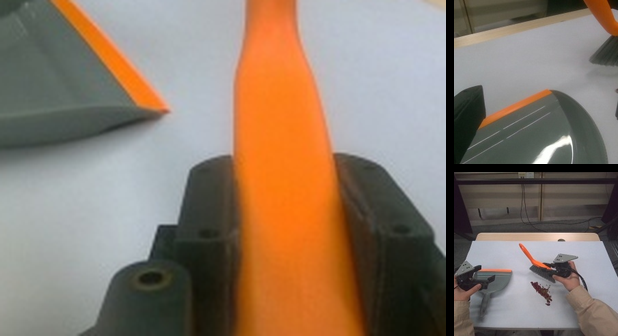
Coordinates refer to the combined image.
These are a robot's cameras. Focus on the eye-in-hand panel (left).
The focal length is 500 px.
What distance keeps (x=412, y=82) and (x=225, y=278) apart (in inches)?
9.72

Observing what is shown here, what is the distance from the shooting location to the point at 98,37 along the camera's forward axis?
1.085ft

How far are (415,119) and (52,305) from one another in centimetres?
19.5

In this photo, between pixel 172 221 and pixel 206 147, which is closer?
pixel 172 221

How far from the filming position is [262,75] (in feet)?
0.34

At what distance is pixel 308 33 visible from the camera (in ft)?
1.10

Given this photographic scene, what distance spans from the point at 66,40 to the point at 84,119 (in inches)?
4.00

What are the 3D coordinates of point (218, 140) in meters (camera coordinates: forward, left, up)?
(0.256, 0.002, 0.014)

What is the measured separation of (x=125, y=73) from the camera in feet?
0.98

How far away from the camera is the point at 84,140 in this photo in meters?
0.26

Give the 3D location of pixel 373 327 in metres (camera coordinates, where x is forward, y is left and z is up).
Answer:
(0.075, -0.023, -0.024)

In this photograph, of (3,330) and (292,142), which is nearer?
(292,142)

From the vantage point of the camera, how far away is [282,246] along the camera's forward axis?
83mm

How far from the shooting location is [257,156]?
9.3 cm

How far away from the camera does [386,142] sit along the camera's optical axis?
24.9 centimetres

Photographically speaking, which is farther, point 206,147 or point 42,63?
point 42,63

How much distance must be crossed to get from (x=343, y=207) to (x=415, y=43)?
0.27 meters
